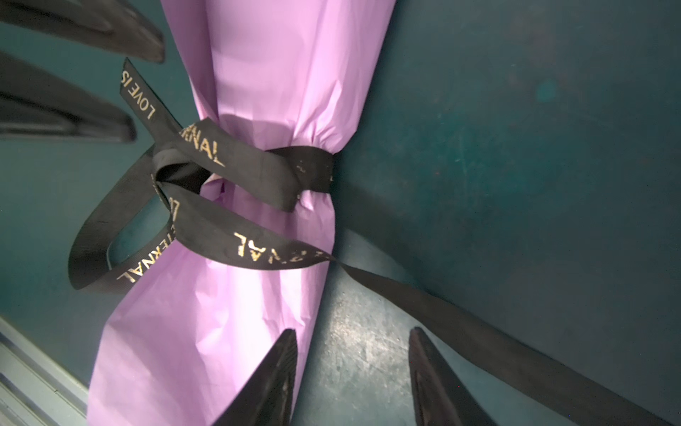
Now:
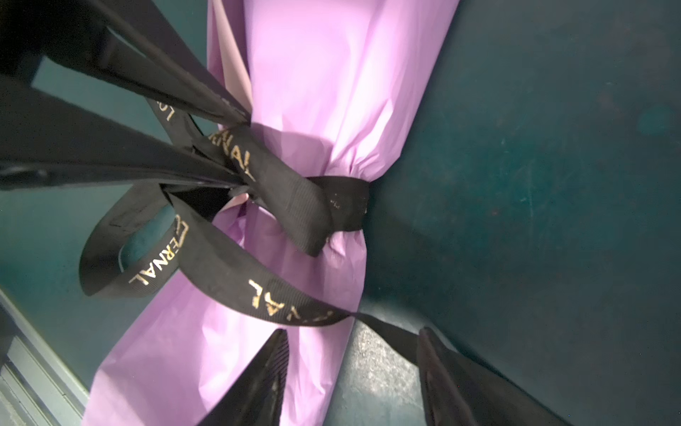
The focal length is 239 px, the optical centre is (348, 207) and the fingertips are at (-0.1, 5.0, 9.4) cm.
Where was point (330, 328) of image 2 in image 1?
[307, 270]
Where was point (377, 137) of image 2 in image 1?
[332, 111]
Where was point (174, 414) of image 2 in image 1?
[175, 364]
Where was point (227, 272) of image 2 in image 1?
[214, 230]
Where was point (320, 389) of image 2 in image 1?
[301, 322]
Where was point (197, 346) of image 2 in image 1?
[192, 309]
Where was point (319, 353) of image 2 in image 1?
[298, 292]
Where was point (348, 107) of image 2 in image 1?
[305, 90]
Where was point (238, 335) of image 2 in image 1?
[228, 295]
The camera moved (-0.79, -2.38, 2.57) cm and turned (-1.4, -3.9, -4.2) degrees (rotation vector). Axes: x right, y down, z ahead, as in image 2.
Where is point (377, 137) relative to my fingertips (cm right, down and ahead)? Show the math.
In image 1: (332, 111)
Lens distortion: small, but non-square pixels can throw off triangulation
Depth by eye: about 11.0 cm
Right of the camera: about 1.4 cm
Down from the camera: about -3.0 cm
Offset = (right, down, depth) - fingertips = (1.4, -3.0, 11.0) - (-0.1, 5.0, 9.4) = (1.5, -8.0, 1.6) cm
Between the fingers? no
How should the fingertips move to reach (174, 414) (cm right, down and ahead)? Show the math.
In image 1: (175, 364)
Lens distortion: small
With the camera's turn undone = (175, 364) rotated by (1.4, 3.9, 4.2) degrees = (191, 337)
Shift in y = 337 - 414 = -77 px
Pixels from centre = 337 - 207 = 130 px
Depth = (focal length * move down - pixels from centre * move ahead) / shift = (239 * (-2.38) - 130 * 2.57) / (-77) = (-568.82 - 334.1) / (-77) = -902.92 / (-77) = 11.7 cm
Right of the camera: about -8.6 cm
Down from the camera: about 9.5 cm
Offset = (right, down, depth) - fingertips = (-8.6, 9.5, 11.7) - (-0.1, 5.0, 9.4) = (-8.5, 4.5, 2.3) cm
Between the fingers? no
